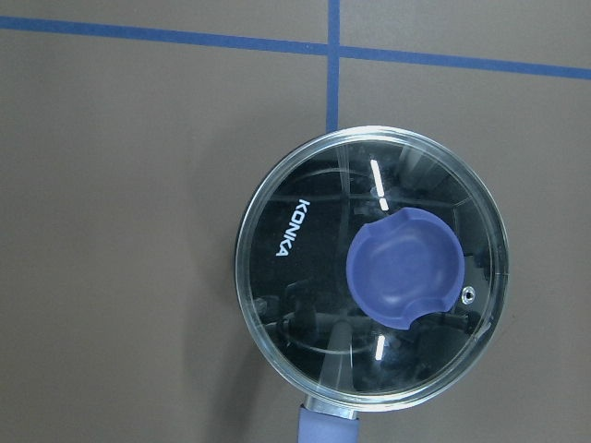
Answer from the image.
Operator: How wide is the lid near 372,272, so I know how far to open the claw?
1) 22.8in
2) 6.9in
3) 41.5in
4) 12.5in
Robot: 2
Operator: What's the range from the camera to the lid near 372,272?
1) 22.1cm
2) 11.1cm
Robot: 1
